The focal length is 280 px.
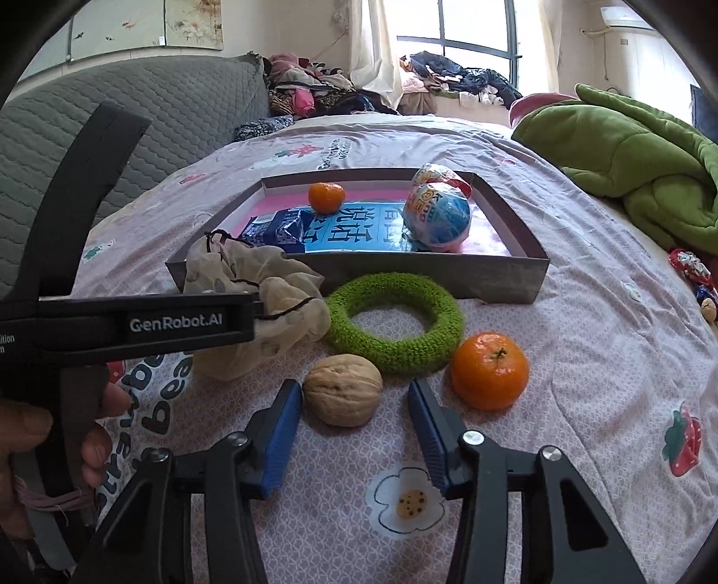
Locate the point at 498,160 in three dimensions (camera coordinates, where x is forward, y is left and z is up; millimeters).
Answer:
(454, -296, 320)

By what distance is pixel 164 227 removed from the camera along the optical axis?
0.324 metres

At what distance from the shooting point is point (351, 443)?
0.110m

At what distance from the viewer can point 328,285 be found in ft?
0.601

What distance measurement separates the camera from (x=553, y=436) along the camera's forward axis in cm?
10.0

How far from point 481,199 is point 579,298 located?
174 mm

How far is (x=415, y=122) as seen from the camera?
99.7 cm

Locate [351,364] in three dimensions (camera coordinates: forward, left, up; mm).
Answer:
(114, 2, -21)

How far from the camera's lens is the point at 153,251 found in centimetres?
27.1

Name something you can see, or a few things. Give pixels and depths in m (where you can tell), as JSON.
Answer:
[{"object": "brown walnut", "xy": [343, 395], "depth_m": 0.106}, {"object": "green knitted ring", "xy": [395, 324]}]

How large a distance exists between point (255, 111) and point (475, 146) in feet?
4.355

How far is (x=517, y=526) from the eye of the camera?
2.98 inches

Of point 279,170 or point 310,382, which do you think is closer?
point 310,382

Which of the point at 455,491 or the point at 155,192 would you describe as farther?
the point at 155,192

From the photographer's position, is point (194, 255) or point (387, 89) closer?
point (194, 255)

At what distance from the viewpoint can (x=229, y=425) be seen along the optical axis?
0.118 meters

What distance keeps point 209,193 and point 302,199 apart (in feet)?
0.696

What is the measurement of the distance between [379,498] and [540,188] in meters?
0.499
